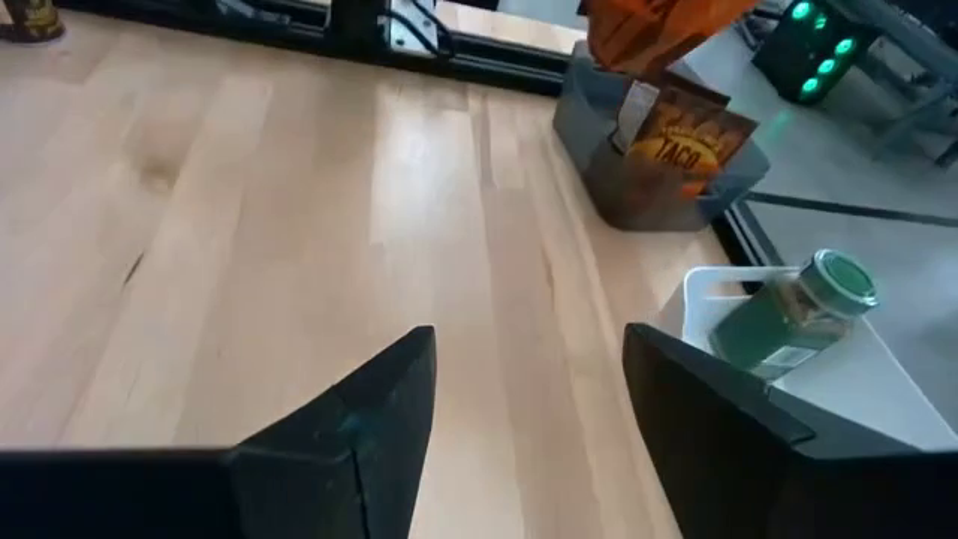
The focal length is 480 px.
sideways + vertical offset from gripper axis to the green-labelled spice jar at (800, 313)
Go 19.7 cm right and 8.1 cm down.
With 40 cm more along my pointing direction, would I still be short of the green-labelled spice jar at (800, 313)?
No.
